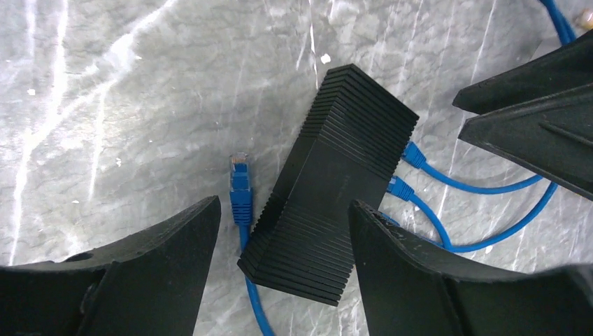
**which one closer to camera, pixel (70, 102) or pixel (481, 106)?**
Looks like pixel (70, 102).

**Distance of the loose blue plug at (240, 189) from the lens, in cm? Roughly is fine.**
It's roughly 18 centimeters from the lens.

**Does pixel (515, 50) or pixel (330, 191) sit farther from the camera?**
Pixel (515, 50) is farther.

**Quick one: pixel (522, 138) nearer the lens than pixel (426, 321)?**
No

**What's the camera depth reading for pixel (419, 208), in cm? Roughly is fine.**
Close to 24 centimeters.

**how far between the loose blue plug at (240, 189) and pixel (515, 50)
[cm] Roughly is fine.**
Somewhere around 28 centimeters.

